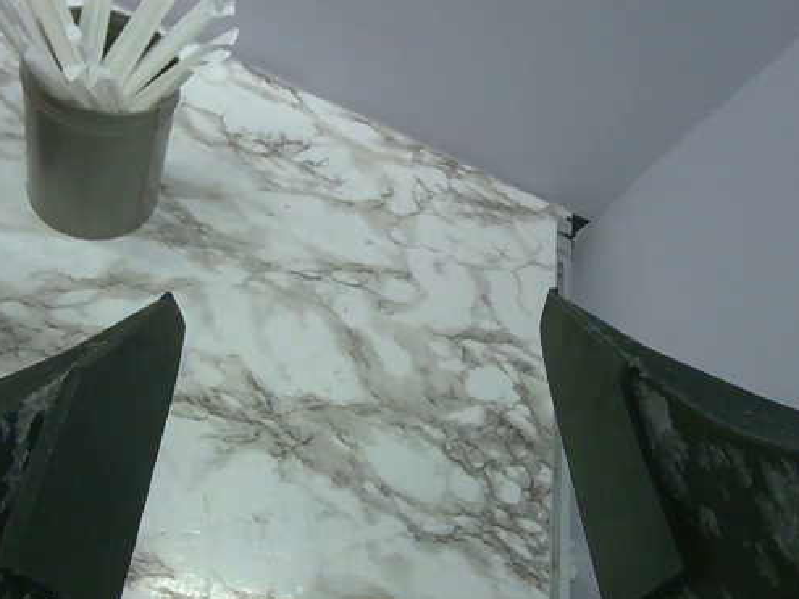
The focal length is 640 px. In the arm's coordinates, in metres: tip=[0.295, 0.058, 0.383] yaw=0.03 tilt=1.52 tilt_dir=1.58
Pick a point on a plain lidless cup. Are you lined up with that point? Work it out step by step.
Plain lidless cup: pixel (96, 163)
Going straight down, the gripper lands at: (169, 573)
Gap right in the picture ≈ -0.109 m
Gap up in the picture ≈ 0.242 m
Picture right, in the arm's axes = (cos(yaw), sin(yaw)) = (cos(0.03), sin(0.03)) = (1.000, 0.030)
Picture up, in the arm's axes = (-sin(yaw), cos(yaw)) = (-0.030, 1.000)
Move = gap right * picture right + gap up * picture up = -0.109 * (1.000, 0.030) + 0.242 * (-0.030, 1.000) = (-0.116, 0.239) m
New position = tip + move = (0.295, 0.058) + (-0.116, 0.239) = (0.179, 0.297) m
Distance to move = sqrt((-0.116)^2 + 0.239^2) = 0.266 m
Lined up (within 0.02 m)? 0.266 >= 0.02, so no
